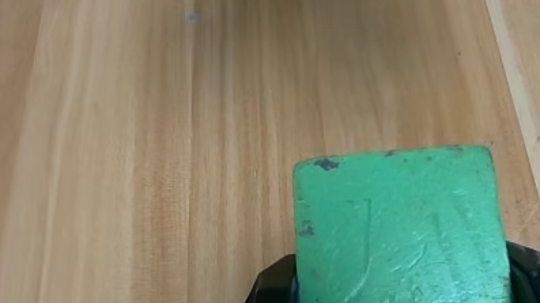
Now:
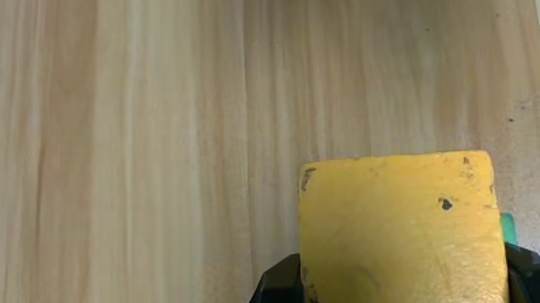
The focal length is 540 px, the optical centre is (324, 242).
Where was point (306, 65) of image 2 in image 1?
[259, 101]
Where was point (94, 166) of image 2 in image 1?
[12, 205]
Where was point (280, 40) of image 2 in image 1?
[232, 76]
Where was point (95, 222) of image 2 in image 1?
[5, 267]
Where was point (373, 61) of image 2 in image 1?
[331, 97]
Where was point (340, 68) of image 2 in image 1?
[295, 104]
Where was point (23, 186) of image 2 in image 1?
out of view
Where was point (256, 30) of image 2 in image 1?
[206, 67]
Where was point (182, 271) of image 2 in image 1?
out of view
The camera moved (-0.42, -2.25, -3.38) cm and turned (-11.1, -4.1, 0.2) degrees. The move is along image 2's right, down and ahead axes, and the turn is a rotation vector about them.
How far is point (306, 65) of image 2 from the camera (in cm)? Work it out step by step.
Same point in image 1: (259, 101)
Lens distortion: small
Corrected for the turn = (259, 101) rotated by (11.1, 4.1, -0.2) degrees = (294, -17)
Disparity in y = -17 - 65 = -82 px
Pixels from centre = -17 - 242 = -259 px
Depth = (focal length * move down - pixels from centre * move ahead) / disparity = (540 * (-2.25) - (-259) * (-3.38)) / (-82) = (-1215 - 875.42) / (-82) = -2090.42 / (-82) = 25.5 cm
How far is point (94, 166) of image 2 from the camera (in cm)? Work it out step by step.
Same point in image 1: (12, 205)
Lens distortion: small
Corrected for the turn = (12, 205) rotated by (11.1, 4.1, -0.2) degrees = (52, 102)
Disparity in y = 102 - 166 = -64 px
Pixels from centre = 102 - 242 = -140 px
Depth = (focal length * move down - pixels from centre * move ahead) / disparity = (540 * (-2.25) - (-140) * (-3.38)) / (-64) = (-1215 - 473.2) / (-64) = -1688.2 / (-64) = 26.4 cm
